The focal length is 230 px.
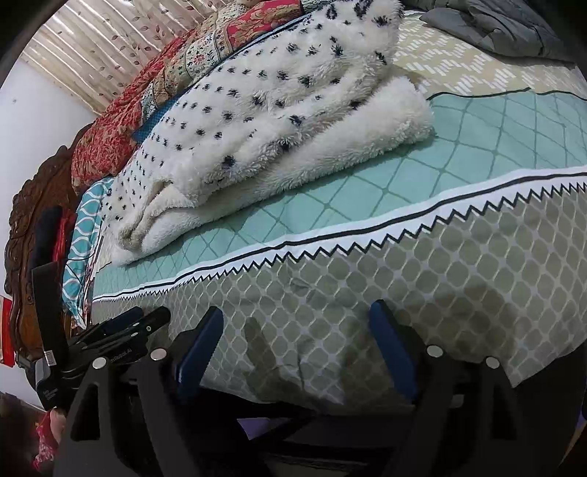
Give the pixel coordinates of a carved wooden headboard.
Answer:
(33, 219)

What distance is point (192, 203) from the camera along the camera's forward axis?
139mm

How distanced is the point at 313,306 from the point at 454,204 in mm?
92

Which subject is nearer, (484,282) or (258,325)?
(484,282)

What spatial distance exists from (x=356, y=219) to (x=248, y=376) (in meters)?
0.121

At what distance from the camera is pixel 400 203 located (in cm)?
11.0

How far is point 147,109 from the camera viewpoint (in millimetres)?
603

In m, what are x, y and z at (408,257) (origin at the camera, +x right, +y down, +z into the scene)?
(0.056, 0.004, 0.101)

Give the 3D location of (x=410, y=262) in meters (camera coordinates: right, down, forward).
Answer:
(0.056, 0.006, 0.100)

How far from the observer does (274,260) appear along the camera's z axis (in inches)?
5.48

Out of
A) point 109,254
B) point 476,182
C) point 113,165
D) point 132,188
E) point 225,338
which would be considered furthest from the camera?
point 113,165

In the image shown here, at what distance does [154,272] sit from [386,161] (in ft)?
0.887

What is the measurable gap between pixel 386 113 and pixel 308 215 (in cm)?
7.9

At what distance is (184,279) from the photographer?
0.189 meters

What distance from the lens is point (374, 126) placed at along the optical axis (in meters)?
0.108

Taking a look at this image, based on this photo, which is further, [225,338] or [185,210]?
[185,210]

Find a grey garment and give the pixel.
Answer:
(495,26)

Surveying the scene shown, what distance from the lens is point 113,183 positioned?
11.15 inches

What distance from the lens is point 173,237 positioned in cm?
20.1
